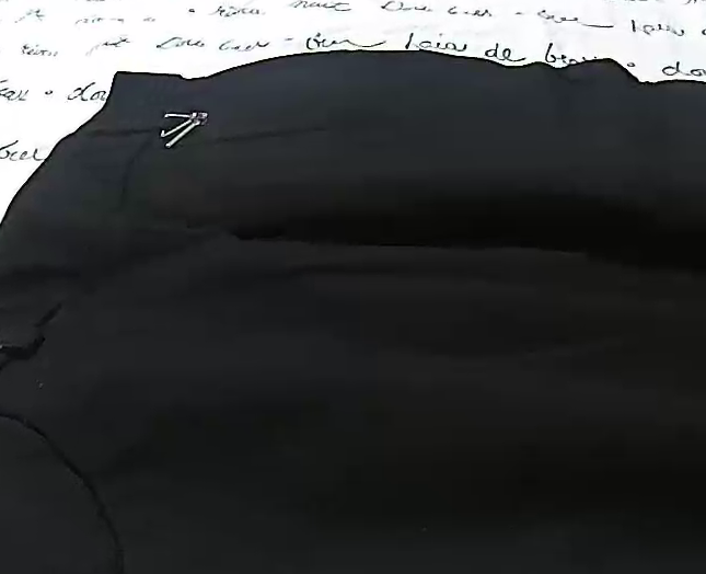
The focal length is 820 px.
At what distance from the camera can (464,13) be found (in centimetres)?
52.5

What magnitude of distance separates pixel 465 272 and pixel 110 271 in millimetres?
142

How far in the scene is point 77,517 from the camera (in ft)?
0.736

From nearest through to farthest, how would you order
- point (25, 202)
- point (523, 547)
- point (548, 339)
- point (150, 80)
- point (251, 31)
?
point (523, 547) → point (548, 339) → point (25, 202) → point (150, 80) → point (251, 31)

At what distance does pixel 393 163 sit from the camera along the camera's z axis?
0.336m

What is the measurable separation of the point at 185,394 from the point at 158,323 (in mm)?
46

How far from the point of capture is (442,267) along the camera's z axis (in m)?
0.299

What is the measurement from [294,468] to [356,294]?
0.082m

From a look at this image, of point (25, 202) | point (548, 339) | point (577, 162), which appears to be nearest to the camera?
point (548, 339)

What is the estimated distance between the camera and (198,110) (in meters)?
0.420

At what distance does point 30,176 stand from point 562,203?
0.264m

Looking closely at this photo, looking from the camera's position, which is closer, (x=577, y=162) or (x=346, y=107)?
(x=577, y=162)

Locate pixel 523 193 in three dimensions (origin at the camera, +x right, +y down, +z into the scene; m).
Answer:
(0.064, -0.036, 0.303)

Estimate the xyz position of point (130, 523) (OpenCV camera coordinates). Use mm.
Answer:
(-65, 66, 222)

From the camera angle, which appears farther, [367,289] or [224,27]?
[224,27]

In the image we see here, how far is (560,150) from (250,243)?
0.132 m

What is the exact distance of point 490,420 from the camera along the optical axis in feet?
0.757

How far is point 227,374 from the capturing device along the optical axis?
0.260m

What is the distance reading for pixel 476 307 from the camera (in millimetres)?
279

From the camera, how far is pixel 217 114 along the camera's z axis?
41.5 centimetres

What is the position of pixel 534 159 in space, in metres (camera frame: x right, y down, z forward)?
(0.072, -0.052, 0.319)

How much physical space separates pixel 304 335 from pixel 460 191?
0.086 m
